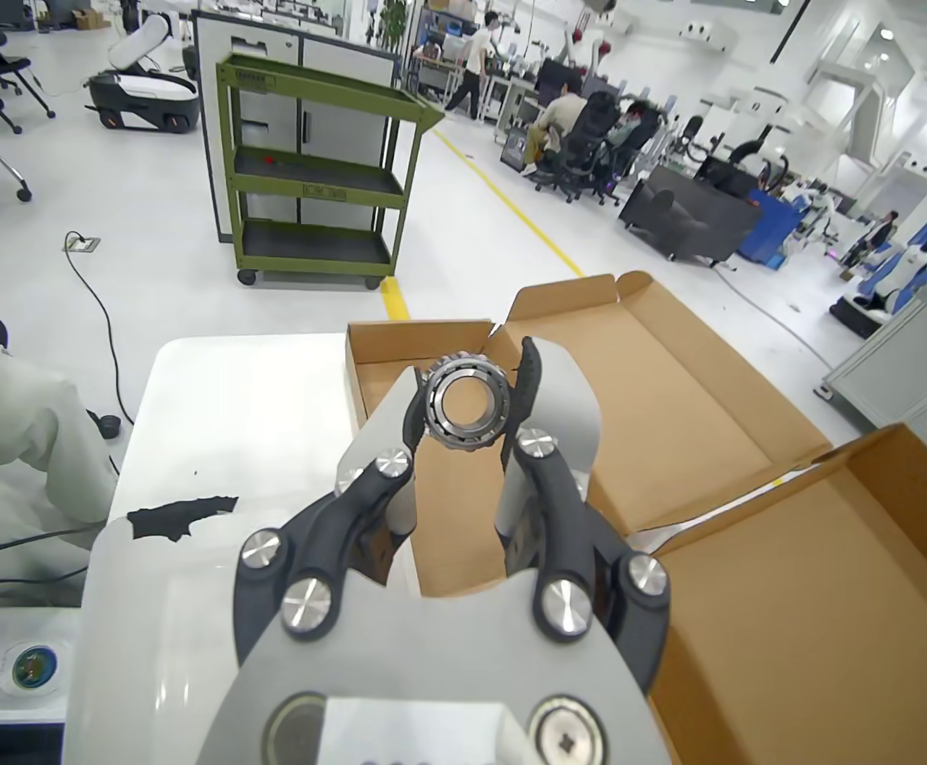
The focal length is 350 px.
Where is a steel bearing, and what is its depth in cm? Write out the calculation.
Position in the image: (478, 434)
Edge pixels: (468, 353), (468, 450)
Size in pixels = 450 - 353 = 97 px
True size ≈ 3.5 cm
Depth = focal length * true size / size in pixels = 350 * 3.5 / 97 = 12.6 cm
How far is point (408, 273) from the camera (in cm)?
168.2
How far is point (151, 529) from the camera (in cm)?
22.2
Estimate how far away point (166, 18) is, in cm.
206.0
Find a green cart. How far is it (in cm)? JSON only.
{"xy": [265, 245], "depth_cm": 138.2}
